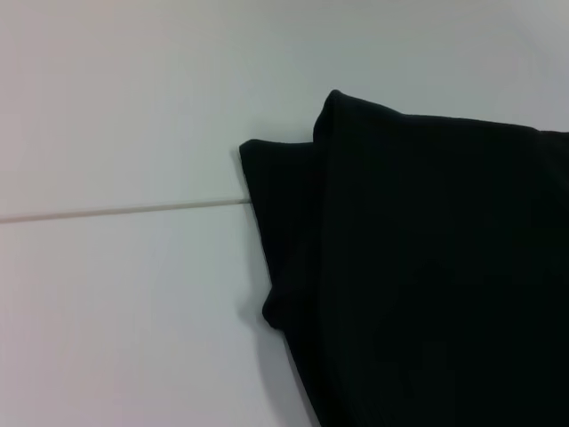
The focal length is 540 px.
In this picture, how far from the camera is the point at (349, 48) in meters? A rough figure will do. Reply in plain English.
Around 0.44 m.

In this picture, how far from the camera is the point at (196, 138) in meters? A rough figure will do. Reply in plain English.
Around 0.33 m.

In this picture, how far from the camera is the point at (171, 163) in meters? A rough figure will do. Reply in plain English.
Around 0.31 m.

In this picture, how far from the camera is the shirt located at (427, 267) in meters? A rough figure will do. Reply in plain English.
Around 0.27 m.

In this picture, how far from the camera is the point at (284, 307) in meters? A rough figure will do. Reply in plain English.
Around 0.25 m.

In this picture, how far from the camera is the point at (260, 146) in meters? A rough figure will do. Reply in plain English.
Around 0.32 m.

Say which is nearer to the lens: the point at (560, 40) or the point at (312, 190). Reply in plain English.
The point at (312, 190) is nearer.

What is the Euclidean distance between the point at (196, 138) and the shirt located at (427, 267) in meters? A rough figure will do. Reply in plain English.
Estimated: 0.15 m.

